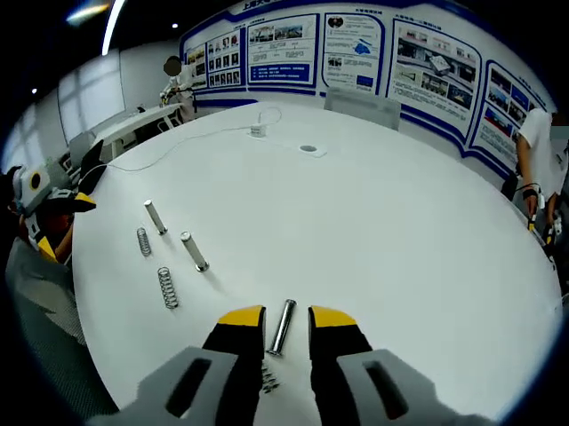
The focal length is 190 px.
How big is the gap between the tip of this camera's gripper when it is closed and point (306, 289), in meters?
0.067

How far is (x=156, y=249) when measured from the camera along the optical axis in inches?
8.45

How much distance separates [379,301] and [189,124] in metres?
0.913

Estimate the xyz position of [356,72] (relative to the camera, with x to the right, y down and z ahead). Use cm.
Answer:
(73.9, -157.8, 144.8)

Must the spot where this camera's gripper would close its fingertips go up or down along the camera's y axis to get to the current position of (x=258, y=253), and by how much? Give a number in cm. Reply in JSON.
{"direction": "up", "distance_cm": 2.0}

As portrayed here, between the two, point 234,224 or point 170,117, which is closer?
point 234,224

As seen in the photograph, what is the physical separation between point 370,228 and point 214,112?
4003mm

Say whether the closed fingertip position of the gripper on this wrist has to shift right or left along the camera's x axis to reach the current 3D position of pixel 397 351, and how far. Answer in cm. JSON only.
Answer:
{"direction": "right", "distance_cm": 10.9}

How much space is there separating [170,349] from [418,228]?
0.379m

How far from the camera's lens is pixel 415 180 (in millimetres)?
377

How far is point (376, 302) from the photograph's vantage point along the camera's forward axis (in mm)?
176

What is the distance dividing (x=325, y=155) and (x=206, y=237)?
1.081 feet

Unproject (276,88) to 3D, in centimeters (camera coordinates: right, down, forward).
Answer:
(-16.7, -183.0, 215.1)

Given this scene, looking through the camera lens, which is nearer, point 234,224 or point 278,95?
point 234,224

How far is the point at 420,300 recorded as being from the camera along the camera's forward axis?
17.1 cm

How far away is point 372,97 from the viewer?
787 millimetres

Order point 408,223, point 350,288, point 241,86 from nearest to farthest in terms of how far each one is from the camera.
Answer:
point 350,288
point 408,223
point 241,86

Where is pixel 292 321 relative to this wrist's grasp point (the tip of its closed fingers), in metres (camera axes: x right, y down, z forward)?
(0.000, 0.038, 0.038)

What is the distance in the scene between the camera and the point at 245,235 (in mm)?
242

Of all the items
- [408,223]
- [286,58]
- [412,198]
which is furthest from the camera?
[286,58]

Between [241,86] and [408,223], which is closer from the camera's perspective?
[408,223]

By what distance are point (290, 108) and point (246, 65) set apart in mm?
2258

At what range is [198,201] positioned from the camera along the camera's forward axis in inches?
11.43

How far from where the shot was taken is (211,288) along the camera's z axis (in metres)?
0.184

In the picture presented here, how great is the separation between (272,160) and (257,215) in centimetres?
17.8

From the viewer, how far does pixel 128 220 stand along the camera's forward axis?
253 mm

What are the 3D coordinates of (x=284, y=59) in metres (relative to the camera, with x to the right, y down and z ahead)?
(-0.051, -2.072, 1.761)
